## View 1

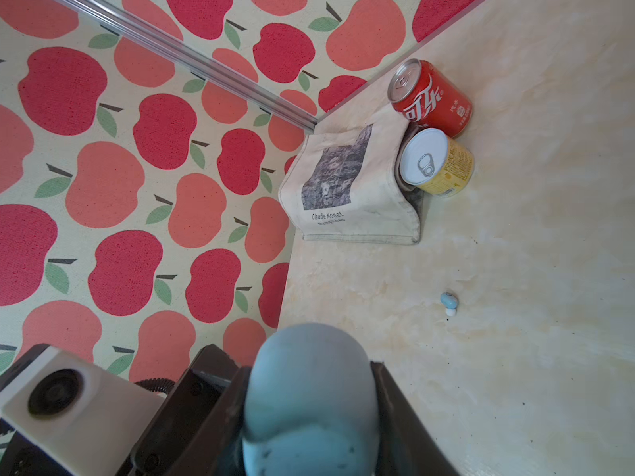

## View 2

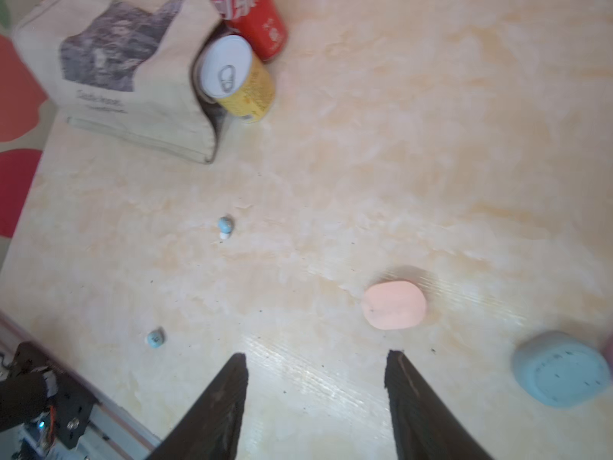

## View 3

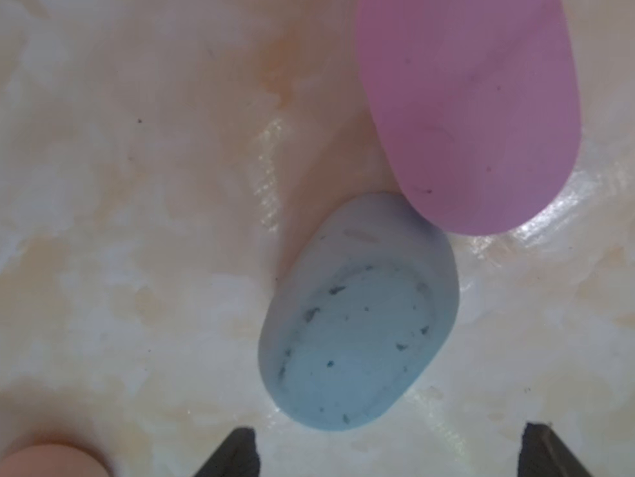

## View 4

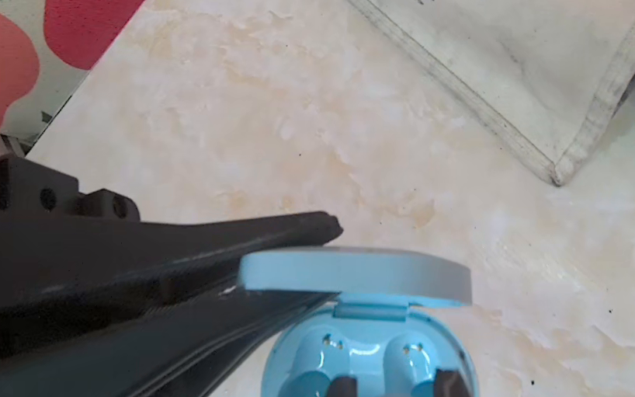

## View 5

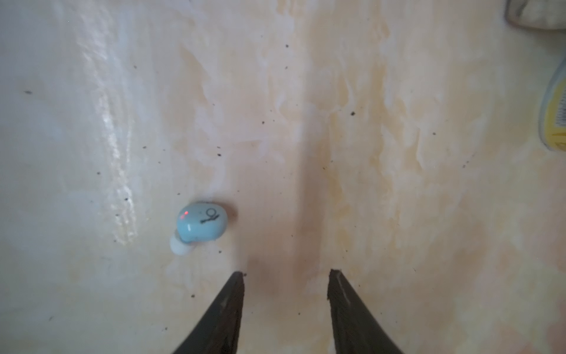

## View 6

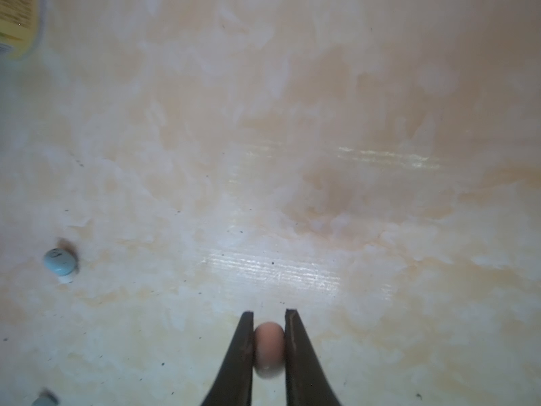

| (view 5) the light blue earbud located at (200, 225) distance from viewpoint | 0.086 metres |
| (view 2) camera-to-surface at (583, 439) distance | 0.205 metres |
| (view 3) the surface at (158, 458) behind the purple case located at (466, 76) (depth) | 0.083 metres |
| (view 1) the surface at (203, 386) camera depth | 0.165 metres |
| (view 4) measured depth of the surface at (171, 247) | 0.138 metres |
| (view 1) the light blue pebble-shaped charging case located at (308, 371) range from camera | 0.081 metres |
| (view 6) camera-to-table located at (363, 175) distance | 0.123 metres |
